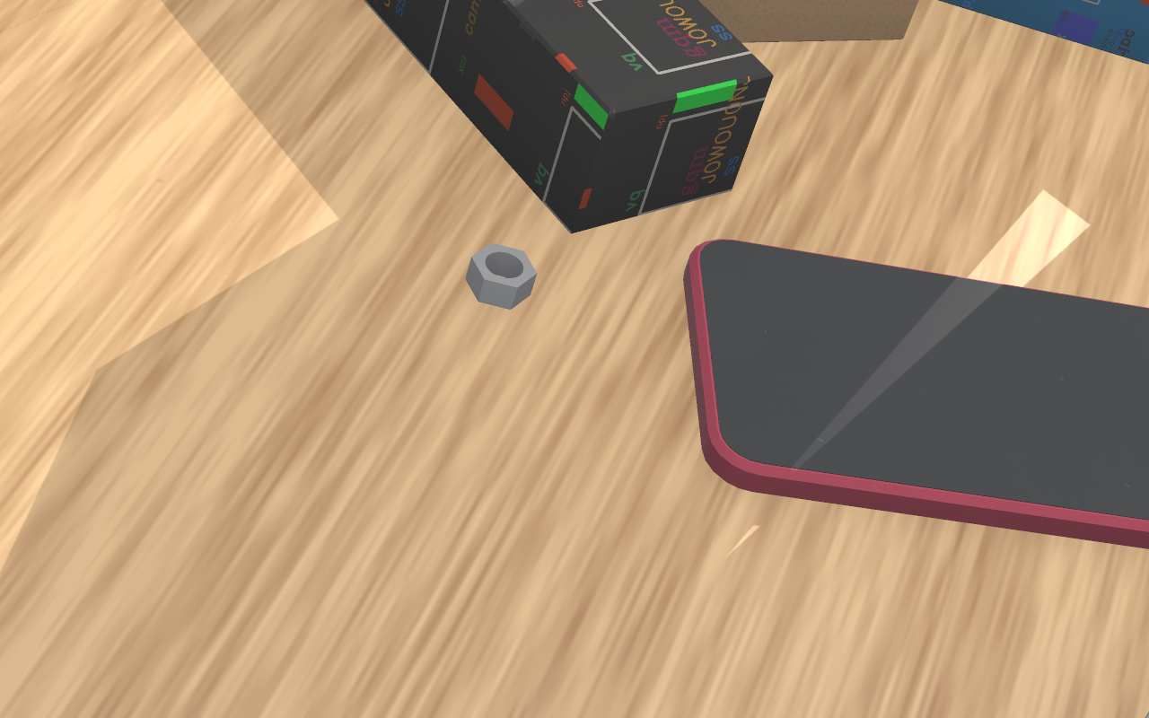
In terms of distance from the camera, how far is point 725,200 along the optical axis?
0.60m

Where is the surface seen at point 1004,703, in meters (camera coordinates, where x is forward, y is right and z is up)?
(0.504, 0.085, -0.068)

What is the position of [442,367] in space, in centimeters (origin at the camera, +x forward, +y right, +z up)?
(53.5, -2.8, -0.2)

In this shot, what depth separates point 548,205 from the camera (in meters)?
0.58

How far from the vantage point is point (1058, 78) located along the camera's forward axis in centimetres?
67.7

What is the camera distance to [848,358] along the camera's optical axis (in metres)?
0.56

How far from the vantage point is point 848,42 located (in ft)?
2.18

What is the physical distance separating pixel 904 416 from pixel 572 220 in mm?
89

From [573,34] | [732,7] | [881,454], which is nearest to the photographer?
[881,454]

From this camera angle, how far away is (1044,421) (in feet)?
1.83

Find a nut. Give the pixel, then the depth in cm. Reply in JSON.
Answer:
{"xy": [505, 267], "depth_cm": 56.0}

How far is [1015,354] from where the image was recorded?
572mm

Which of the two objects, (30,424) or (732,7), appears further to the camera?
(732,7)

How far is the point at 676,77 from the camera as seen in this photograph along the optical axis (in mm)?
570

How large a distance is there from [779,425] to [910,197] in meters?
0.11

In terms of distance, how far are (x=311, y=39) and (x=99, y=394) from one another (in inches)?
5.39

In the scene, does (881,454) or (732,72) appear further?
(732,72)

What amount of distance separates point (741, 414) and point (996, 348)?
0.236 ft
